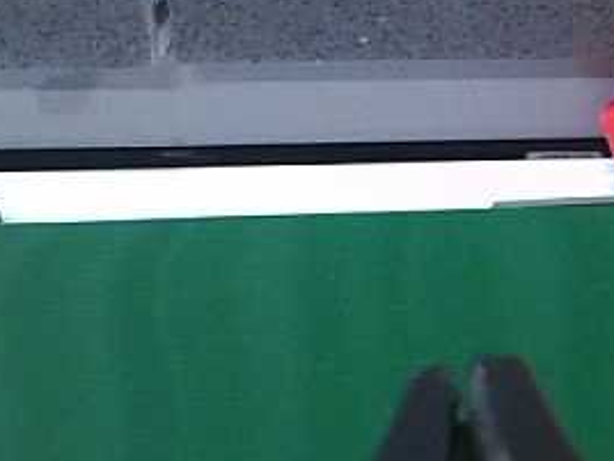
The surface at (x=612, y=58) closer than the surface at (x=257, y=237)? -> No
For the log: distance between the surface at (x=452, y=138) and the surface at (x=97, y=329)? Give it in centimetres. Digits only. -> 27.4
Give the depth of the surface at (x=452, y=138) relative to the camera. Give it in centimetres. Digits only. -> 56.8
